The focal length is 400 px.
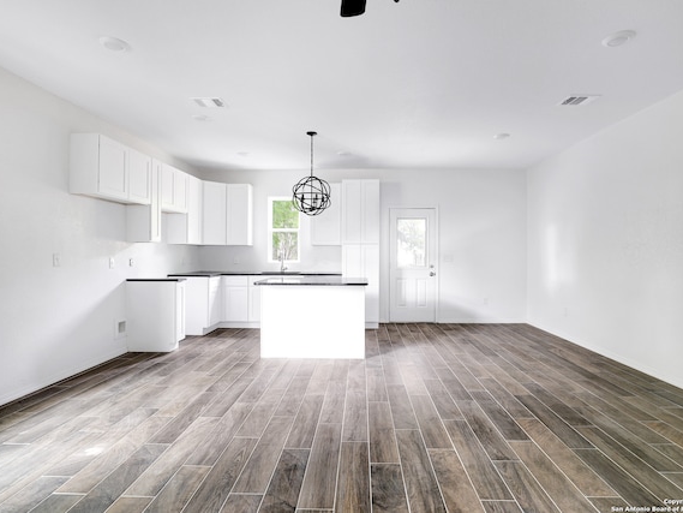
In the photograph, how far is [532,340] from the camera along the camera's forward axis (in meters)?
5.87

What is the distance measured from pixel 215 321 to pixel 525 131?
5268 mm

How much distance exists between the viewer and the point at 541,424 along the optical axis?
2926 mm

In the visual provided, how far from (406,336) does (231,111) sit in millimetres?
3962

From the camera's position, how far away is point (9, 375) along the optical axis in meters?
3.29

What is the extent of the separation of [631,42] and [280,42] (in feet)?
8.34

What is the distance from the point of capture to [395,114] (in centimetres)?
445

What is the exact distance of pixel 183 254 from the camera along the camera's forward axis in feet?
21.8

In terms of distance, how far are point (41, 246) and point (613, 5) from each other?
480cm

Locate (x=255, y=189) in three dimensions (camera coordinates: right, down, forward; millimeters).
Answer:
(-1598, -1236, 7339)

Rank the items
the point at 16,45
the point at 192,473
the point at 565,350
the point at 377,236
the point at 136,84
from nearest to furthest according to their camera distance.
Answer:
the point at 192,473 → the point at 16,45 → the point at 136,84 → the point at 565,350 → the point at 377,236

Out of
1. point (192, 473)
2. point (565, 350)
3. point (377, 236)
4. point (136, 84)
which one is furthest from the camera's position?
point (377, 236)

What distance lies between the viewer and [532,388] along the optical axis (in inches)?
147

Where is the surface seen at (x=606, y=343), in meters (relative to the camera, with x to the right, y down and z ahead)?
(3.24, 1.06, 5.01)

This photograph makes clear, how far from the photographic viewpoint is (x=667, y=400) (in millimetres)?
3473

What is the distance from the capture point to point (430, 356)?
494 cm

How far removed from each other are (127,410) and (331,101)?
3.34m

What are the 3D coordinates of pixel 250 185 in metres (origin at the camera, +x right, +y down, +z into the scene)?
(-1.63, -1.26, 7.08)

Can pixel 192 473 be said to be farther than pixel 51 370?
No

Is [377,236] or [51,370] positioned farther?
[377,236]

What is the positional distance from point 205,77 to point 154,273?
322 cm

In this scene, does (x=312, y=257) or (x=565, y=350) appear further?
(x=312, y=257)

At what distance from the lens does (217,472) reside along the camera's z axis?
2230 mm
